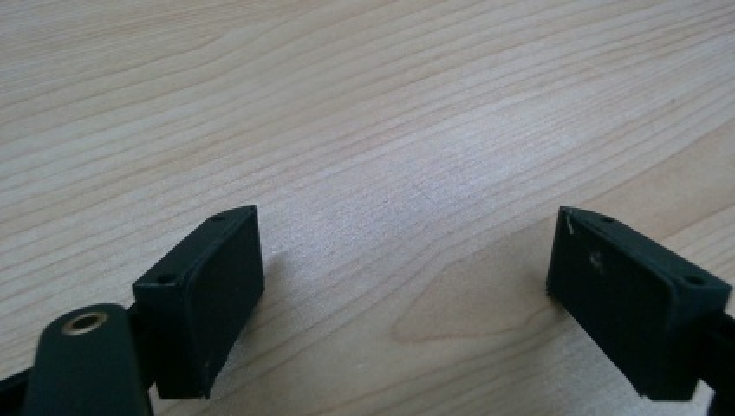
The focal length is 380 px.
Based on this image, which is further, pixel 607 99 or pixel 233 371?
pixel 607 99

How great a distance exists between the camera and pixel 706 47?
0.145m

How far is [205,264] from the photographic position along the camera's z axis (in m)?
0.067

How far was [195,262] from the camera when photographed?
6.6 cm

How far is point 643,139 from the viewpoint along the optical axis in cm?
12.6

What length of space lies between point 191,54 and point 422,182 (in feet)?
0.334

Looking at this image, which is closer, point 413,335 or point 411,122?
point 413,335

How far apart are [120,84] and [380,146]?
99 mm

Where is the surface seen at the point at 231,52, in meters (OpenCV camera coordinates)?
(-0.052, -0.060, 0.144)

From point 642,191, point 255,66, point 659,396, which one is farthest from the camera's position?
point 255,66

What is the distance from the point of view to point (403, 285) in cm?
10.4

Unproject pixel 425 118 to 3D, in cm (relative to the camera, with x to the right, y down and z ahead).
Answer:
(2.0, -3.1, 13.0)

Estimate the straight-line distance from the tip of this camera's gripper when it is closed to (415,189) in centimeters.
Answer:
1.5

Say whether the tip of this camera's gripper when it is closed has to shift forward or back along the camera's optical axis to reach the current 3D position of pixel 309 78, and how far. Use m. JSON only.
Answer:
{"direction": "forward", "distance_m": 0.024}

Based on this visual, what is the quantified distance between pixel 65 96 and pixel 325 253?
113mm

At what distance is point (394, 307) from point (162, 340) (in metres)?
0.057

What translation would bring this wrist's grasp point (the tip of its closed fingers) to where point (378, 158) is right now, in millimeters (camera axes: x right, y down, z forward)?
(-6, -24, 9)

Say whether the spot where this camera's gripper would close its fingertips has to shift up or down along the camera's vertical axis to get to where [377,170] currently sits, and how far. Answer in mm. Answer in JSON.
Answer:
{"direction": "up", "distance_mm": 20}

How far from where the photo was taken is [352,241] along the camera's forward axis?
4.33 inches

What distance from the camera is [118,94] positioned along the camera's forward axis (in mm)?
135

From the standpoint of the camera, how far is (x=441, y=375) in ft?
0.309

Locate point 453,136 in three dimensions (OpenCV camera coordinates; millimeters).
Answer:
(29, -24, 127)

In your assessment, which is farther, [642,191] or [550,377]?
[642,191]

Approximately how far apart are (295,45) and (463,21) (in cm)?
6.9

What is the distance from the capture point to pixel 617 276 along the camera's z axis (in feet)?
0.229

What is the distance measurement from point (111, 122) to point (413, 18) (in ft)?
0.393

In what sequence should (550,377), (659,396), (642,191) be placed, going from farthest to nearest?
(642,191), (550,377), (659,396)
